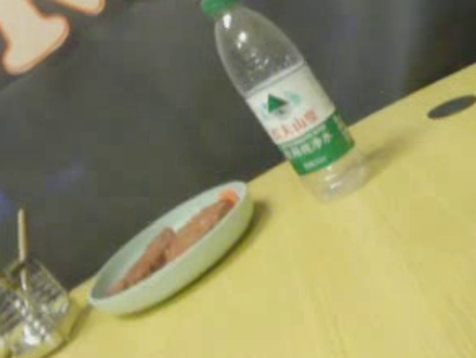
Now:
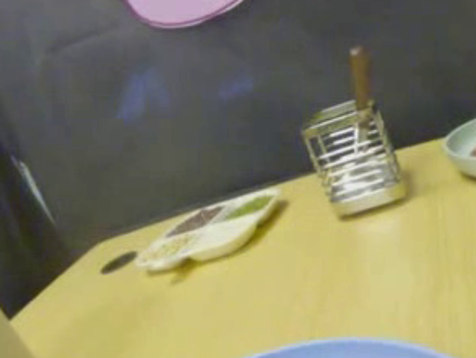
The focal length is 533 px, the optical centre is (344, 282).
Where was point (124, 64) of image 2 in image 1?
out of view
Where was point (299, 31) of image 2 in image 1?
[6, 171]
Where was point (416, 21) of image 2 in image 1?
[96, 135]
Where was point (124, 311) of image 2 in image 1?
out of view
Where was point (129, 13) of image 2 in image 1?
out of view
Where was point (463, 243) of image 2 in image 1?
out of view
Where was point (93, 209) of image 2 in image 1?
out of view
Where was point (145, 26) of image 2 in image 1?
out of view
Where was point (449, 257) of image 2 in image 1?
out of view
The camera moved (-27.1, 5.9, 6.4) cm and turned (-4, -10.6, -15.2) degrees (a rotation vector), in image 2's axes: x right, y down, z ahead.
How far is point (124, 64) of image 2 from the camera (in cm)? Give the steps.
Same point in image 1: out of view, so can't triangulate
Depth: about 80.4 cm
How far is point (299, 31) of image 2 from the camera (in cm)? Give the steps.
Same point in image 1: (6, 171)
Lens distortion: too large to triangulate
Depth: about 75.0 cm
